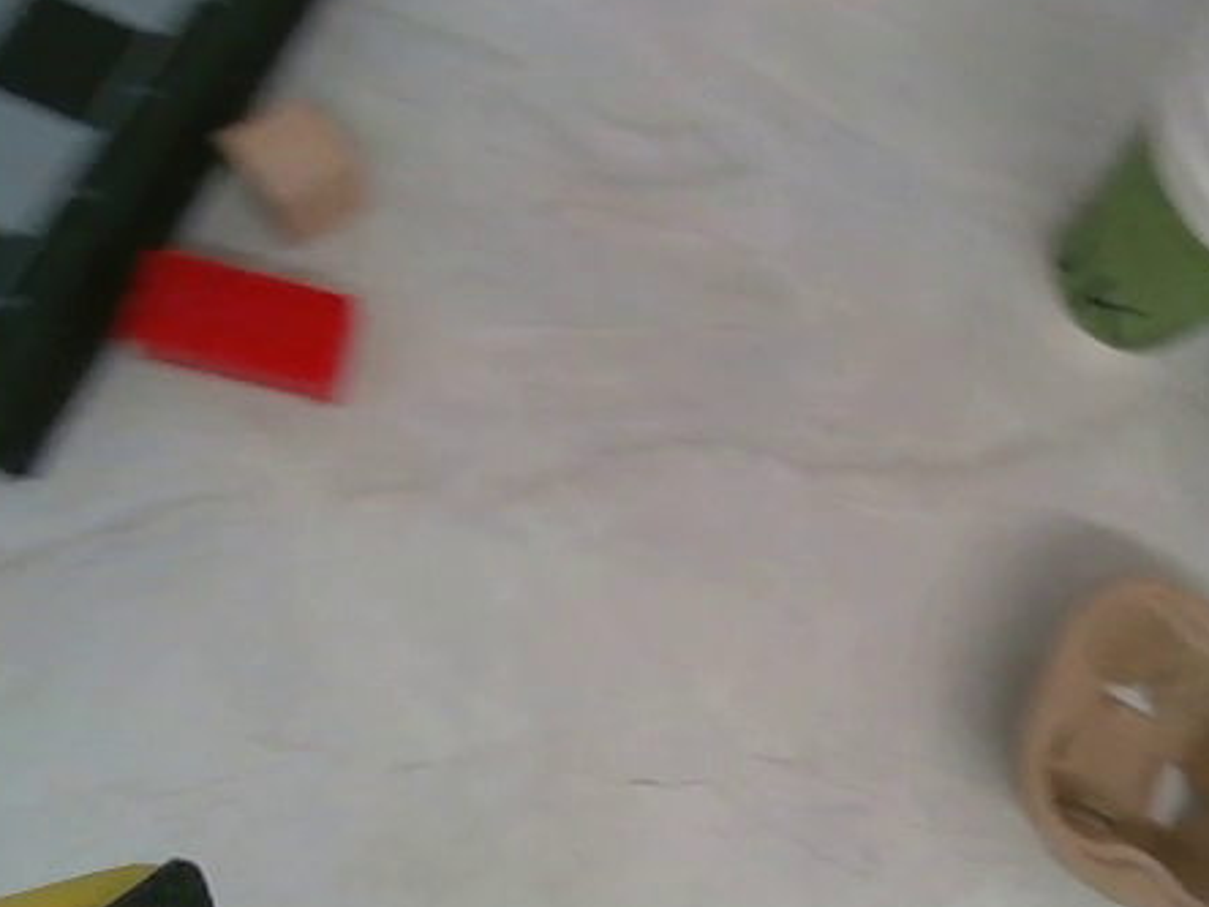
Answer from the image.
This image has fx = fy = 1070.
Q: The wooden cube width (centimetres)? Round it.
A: 3 cm
